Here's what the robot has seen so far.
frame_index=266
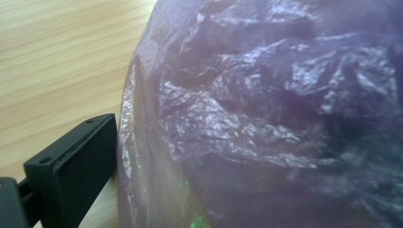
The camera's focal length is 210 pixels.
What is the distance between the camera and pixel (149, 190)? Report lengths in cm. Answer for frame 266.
7.7 centimetres
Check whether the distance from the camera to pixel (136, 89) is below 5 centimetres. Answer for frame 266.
No
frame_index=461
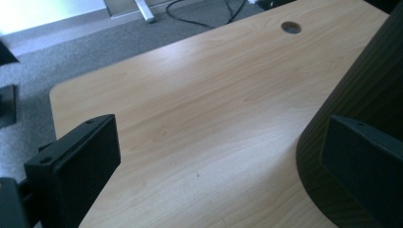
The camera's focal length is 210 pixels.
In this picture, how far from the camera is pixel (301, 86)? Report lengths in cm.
40.0 centimetres
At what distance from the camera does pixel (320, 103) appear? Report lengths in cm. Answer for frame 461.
38.0 centimetres
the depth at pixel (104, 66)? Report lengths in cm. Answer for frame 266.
11.9 centimetres
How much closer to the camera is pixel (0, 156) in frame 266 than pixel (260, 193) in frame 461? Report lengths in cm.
19.9 centimetres
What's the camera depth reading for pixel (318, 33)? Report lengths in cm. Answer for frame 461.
48.7 centimetres
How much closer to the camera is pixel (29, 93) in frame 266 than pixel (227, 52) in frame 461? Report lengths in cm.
34.0 centimetres
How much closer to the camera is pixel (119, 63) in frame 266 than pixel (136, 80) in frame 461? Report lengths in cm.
29.3 centimetres
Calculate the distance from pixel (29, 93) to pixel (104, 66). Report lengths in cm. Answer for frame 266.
4.2 centimetres
